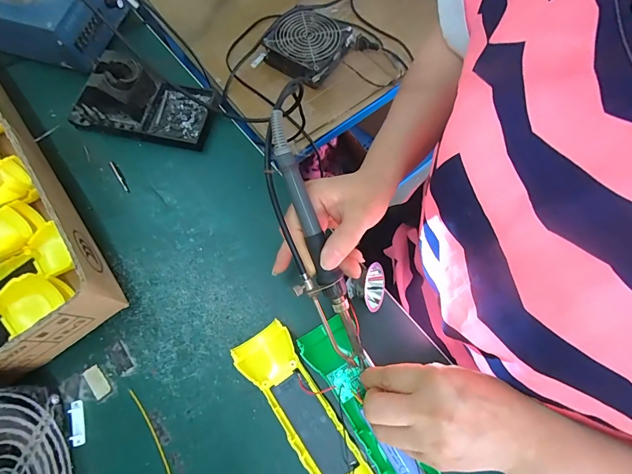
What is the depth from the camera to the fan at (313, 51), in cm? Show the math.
Opposite edges: (272, 25), (339, 61)
Actual size across the view ~ 13.5 cm
Size in the image = sqrt((339 - 272)**2 + (61 - 25)**2) = 76 px
Focal length ~ 370 px
Distance = focal length * actual size / size in the image = 370 * 13.5 / 76 = 65.7 cm
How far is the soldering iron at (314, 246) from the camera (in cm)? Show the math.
Opposite edges: (272, 112), (356, 365)
Actual size across the view ~ 20.6 cm
Size in the image = sqrt((356 - 272)**2 + (365 - 112)**2) = 267 px
Distance = focal length * actual size / size in the image = 370 * 20.6 / 267 = 28.5 cm
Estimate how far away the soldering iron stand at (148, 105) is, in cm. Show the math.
Opposite edges: (75, 101), (210, 126)
Actual size across the view ~ 15.0 cm
Size in the image = sqrt((210 - 75)**2 + (126 - 101)**2) = 137 px
Distance = focal length * actual size / size in the image = 370 * 15.0 / 137 = 40.5 cm
